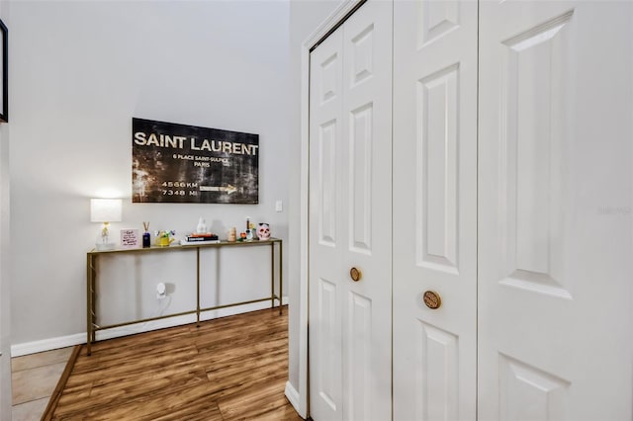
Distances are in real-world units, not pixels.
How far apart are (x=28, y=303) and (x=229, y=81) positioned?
2.63 metres

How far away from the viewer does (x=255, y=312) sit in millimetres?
3215

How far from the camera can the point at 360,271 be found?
4.02 ft

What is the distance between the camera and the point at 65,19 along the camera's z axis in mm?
2402

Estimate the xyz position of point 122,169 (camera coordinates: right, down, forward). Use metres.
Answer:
(-1.72, -0.36, 2.61)

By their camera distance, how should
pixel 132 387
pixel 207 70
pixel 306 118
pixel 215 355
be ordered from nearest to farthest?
pixel 306 118, pixel 132 387, pixel 215 355, pixel 207 70

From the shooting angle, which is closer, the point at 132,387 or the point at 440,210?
the point at 440,210

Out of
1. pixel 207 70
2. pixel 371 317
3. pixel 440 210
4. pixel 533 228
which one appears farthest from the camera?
pixel 207 70

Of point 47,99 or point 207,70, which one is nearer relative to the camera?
point 47,99

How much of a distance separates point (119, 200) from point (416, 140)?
8.13 feet

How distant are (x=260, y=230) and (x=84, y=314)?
1.66 metres

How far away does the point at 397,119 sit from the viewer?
3.38 feet

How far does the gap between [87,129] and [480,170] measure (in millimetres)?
2983

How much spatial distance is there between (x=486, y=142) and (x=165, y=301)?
9.76 ft

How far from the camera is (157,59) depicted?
2.76 m

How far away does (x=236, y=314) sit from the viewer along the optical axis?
3.15 meters

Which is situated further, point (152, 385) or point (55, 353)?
point (55, 353)

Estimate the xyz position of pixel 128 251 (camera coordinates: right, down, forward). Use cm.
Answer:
(-156, 34, 243)

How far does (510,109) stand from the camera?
722 mm

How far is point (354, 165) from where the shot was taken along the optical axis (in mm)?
1250

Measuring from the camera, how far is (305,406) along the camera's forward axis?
1579 millimetres

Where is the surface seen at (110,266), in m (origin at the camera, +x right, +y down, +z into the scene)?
(-1.82, 0.49, 2.59)

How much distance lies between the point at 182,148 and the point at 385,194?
2394mm
